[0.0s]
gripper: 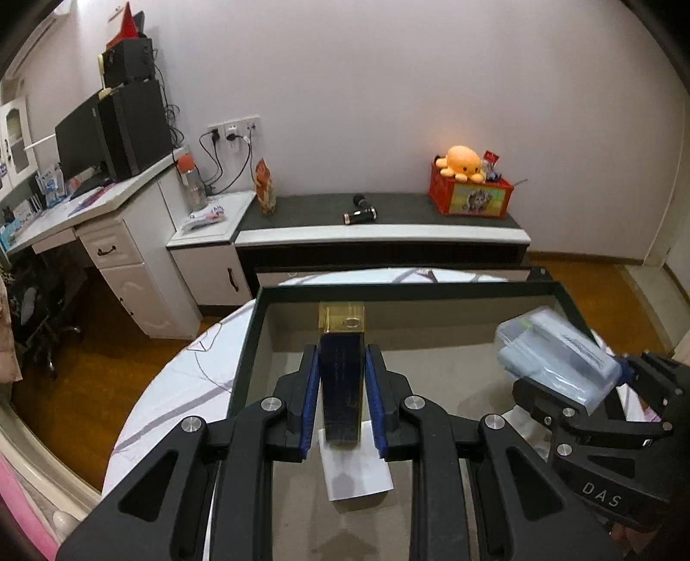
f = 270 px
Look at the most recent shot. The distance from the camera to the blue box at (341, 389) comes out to 115 mm.
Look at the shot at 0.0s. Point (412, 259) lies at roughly 942 mm from the camera.
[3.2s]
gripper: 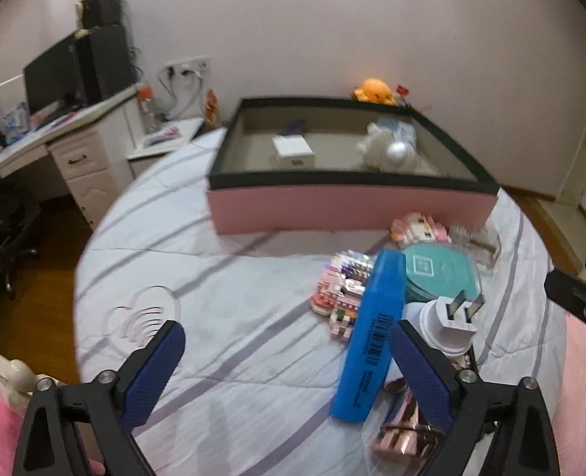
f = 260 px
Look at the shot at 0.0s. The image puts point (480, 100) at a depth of 830 mm.
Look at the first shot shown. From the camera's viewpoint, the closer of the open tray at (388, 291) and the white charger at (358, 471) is the white charger.
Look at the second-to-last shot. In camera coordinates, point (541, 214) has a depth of 1189 mm.
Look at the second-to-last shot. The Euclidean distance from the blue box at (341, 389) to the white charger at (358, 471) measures 66 mm.
